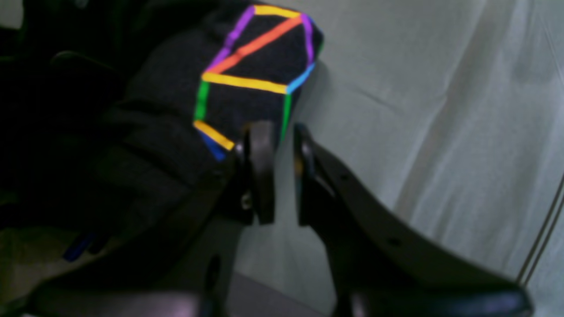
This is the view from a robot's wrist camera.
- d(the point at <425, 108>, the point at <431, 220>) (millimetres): 93
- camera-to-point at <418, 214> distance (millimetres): 196
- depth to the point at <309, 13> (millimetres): 208
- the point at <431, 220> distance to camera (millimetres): 196
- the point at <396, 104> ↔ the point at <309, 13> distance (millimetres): 108
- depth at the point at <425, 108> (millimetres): 200
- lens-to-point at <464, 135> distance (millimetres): 198
